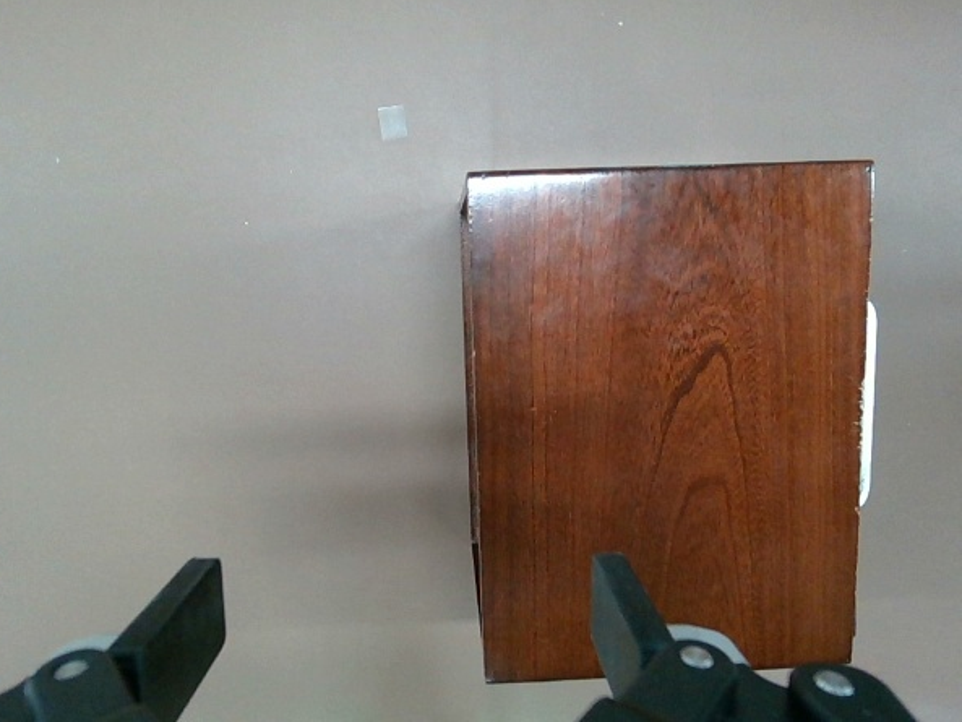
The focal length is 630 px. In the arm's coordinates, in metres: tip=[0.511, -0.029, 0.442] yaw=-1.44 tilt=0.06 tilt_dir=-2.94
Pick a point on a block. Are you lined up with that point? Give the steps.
Block: pixel (664, 317)
Where the gripper would land: (435, 336)
Offset right in the picture: about 0.149 m
Offset up in the picture: about 0.039 m
Picture right, in the arm's axes = (cos(yaw), sin(yaw)) = (cos(-1.44), sin(-1.44)) = (0.130, -0.991)
Picture up, in the arm's axes = (-sin(yaw), cos(yaw)) = (0.991, 0.130)
Move = offset right * picture right + offset up * picture up = 0.149 * (0.130, -0.991) + 0.039 * (0.991, 0.130) = (0.058, -0.143) m
New position = tip + move = (0.511, -0.029) + (0.058, -0.143) = (0.569, -0.172) m
Distance to move = sqrt(0.058^2 + (-0.143)^2) = 0.154 m
Lined up (within 0.02 m)? 0.154 >= 0.02, so no
